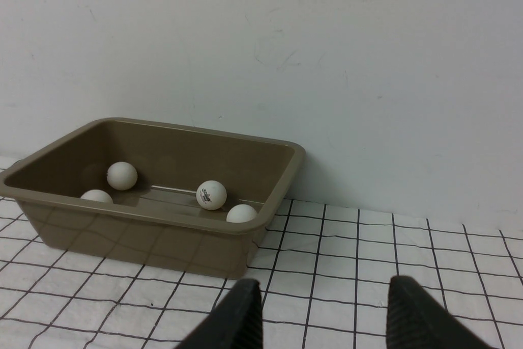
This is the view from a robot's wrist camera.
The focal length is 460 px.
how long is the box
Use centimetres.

~30.9 cm

